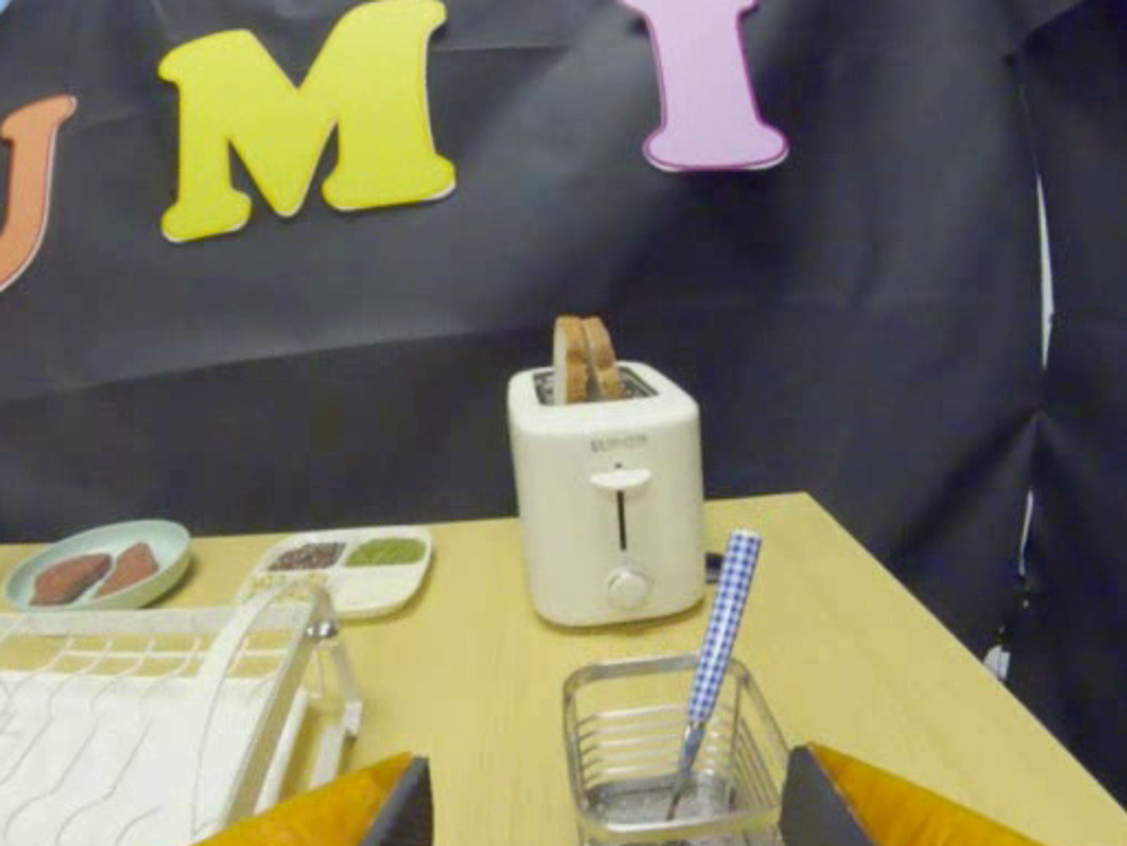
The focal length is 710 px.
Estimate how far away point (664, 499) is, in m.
0.44
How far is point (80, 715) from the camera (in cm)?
33.4
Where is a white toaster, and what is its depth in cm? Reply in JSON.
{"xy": [605, 455], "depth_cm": 41.7}
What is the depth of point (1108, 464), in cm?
66.2
